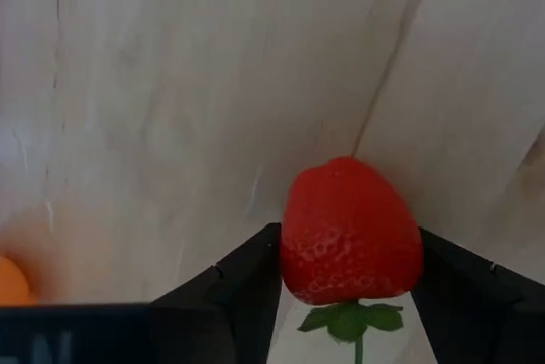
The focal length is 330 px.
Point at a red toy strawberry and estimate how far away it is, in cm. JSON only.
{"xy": [349, 247], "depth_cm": 7.8}
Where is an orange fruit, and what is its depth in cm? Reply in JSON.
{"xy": [9, 289], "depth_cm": 13.1}
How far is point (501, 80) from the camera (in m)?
0.09
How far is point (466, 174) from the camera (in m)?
0.10
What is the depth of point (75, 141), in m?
0.12
